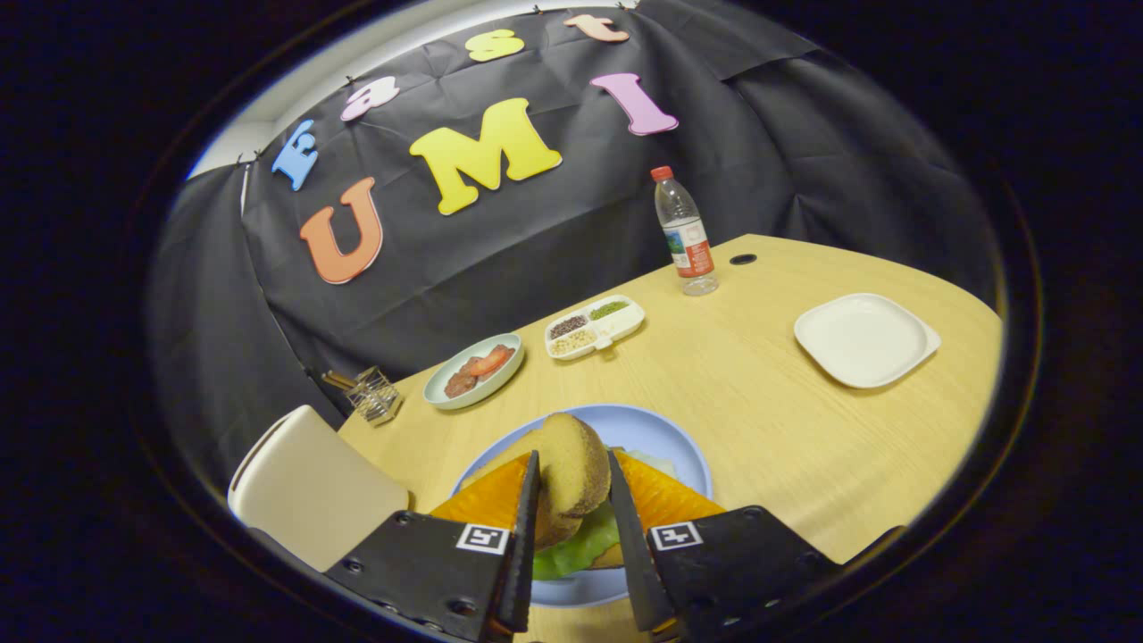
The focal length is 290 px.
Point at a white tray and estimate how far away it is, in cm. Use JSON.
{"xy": [613, 327], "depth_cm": 43.8}
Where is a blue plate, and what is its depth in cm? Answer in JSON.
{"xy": [637, 430], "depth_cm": 20.6}
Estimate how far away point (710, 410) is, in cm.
21.5
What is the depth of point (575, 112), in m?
0.585
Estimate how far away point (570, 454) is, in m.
0.123
